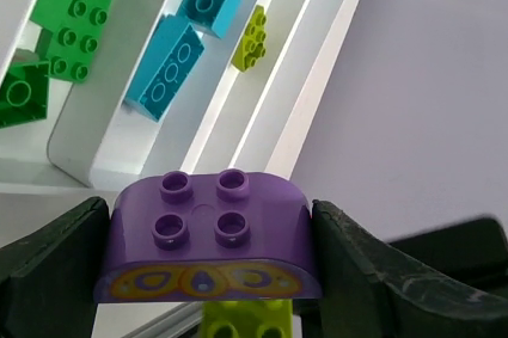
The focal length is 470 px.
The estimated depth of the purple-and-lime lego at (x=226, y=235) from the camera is 11 centimetres.
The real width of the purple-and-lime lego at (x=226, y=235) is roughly 3 centimetres.
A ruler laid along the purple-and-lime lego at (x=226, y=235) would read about 5 centimetres.
